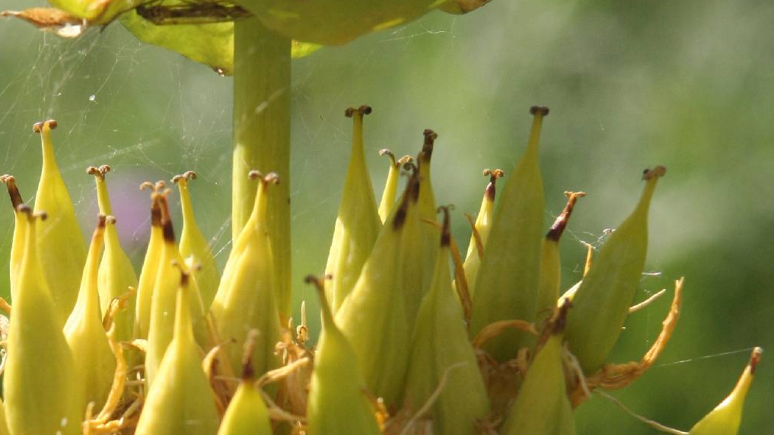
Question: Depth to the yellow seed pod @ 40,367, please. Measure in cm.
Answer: 31.8 centimetres

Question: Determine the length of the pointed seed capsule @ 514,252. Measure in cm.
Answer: 3.4 centimetres

